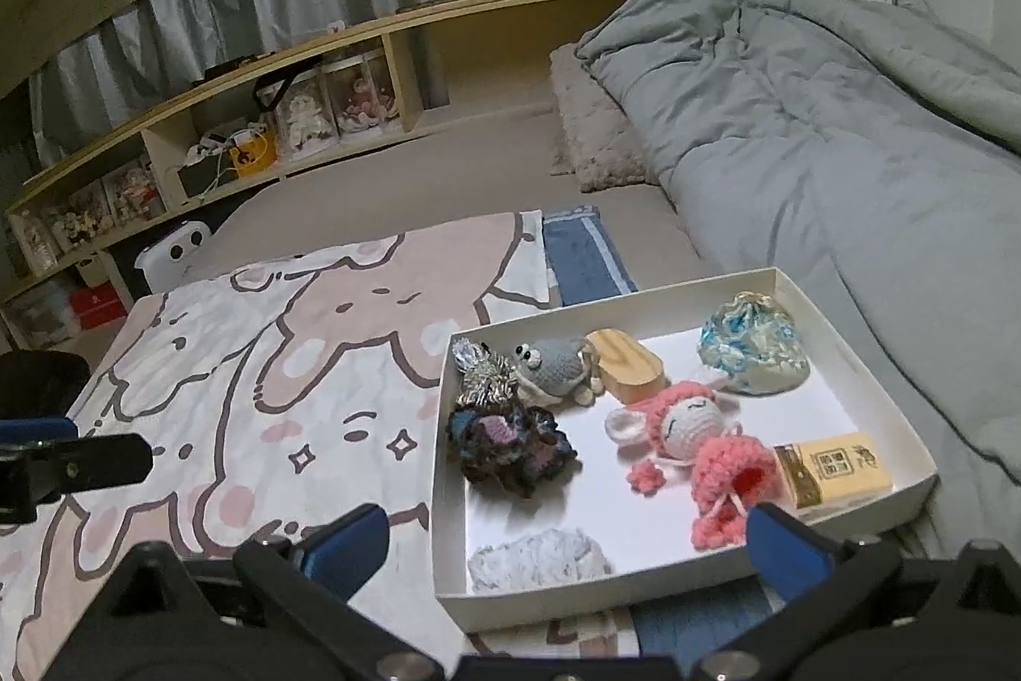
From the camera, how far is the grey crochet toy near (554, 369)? 43.5 cm
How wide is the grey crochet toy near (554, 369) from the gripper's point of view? 6.5 cm
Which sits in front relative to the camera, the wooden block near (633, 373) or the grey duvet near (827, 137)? the wooden block
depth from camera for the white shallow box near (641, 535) 35.2 cm
